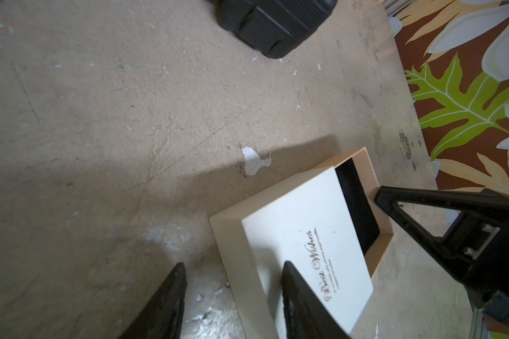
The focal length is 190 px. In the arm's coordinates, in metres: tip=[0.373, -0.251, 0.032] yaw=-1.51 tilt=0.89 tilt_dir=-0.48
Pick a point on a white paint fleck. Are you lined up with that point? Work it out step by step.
White paint fleck: pixel (255, 163)
Going straight down, the gripper lands at: (232, 272)
Gap right in the picture ~ 0.033 m
Gap up in the picture ~ 0.065 m
Picture right, in the arm's axes = (cos(yaw), sin(yaw)) = (cos(-1.51), sin(-1.51)) = (0.061, -0.998)
Picture up, in the arm's axes = (-sin(yaw), cos(yaw)) = (0.998, 0.061)
Move = gap right * picture right + gap up * picture up = 0.033 * (0.061, -0.998) + 0.065 * (0.998, 0.061) = (0.067, -0.029) m
Goal = tip + move = (0.373, -0.251) + (0.067, -0.029) = (0.440, -0.280) m
Distance to move = sqrt(0.067**2 + (-0.029)**2) = 0.073 m
Lined up (within 0.02 m)? 0.073 >= 0.02, so no
